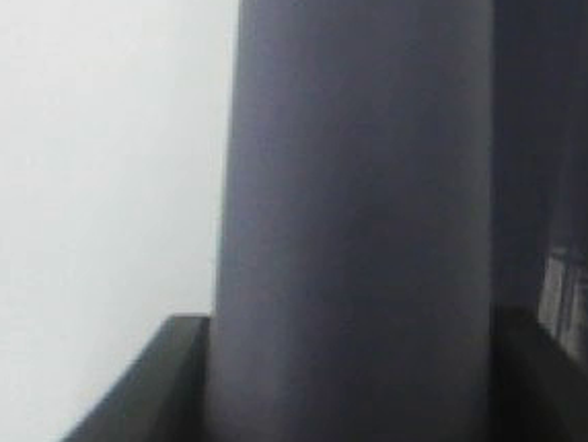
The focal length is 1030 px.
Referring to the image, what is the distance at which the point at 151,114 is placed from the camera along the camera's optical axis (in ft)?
1.037

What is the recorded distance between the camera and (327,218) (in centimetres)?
9.8

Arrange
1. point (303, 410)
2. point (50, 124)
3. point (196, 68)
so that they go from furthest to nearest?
point (50, 124) → point (196, 68) → point (303, 410)

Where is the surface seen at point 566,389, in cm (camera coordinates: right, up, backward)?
(2.6, -1.6, -9.8)

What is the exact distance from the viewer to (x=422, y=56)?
0.333 ft

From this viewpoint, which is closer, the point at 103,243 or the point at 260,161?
the point at 260,161

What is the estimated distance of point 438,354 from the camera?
98mm

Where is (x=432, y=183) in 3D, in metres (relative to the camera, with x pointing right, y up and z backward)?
(0.014, 0.004, -0.100)

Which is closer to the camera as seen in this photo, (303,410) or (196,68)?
(303,410)

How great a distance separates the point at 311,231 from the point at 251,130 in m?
0.013

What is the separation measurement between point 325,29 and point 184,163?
0.672 feet

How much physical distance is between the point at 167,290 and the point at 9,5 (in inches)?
5.53

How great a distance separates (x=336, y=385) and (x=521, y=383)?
0.019 m

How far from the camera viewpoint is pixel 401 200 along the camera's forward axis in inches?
3.88

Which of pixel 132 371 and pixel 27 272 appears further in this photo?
pixel 27 272

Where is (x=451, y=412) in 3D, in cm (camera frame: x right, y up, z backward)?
(1.5, -1.8, -9.8)

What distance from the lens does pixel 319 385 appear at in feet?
0.314

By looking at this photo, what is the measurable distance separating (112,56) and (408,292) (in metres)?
0.253

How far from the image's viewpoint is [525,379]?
101 mm

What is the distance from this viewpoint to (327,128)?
10.0 centimetres

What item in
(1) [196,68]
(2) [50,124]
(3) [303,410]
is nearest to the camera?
(3) [303,410]

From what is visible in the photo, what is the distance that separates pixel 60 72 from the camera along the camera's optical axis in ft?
1.144
